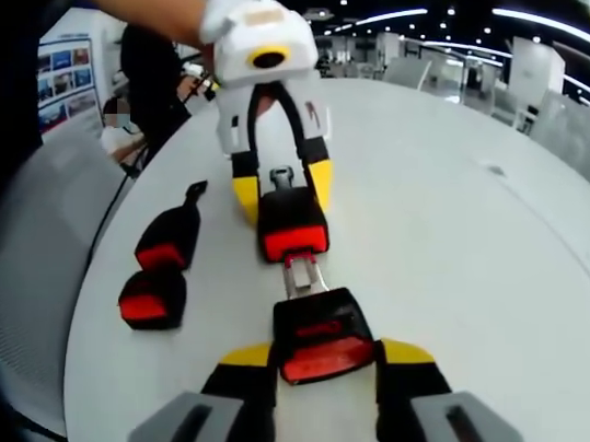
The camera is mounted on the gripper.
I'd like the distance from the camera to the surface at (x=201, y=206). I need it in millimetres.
257
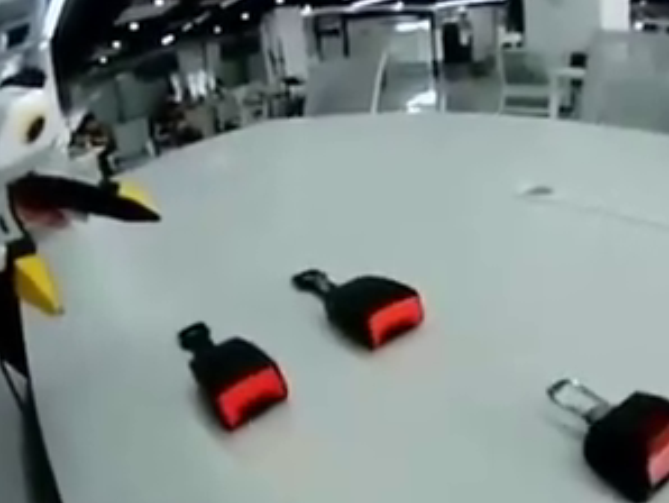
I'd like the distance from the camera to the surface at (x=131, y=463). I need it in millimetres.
273
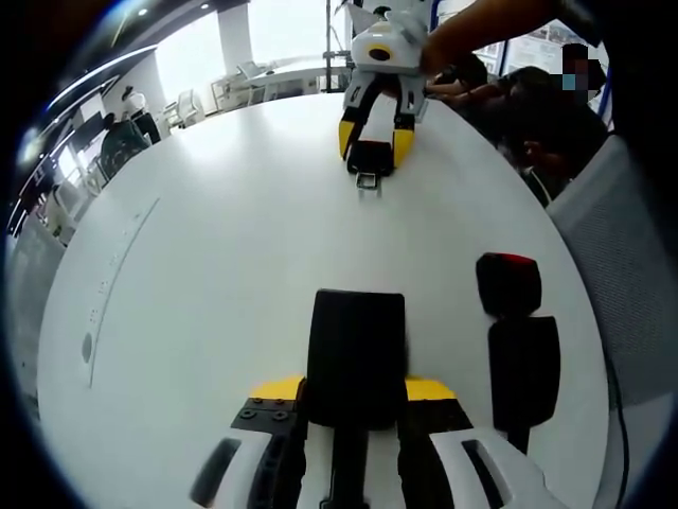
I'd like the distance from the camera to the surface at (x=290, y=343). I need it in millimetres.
139
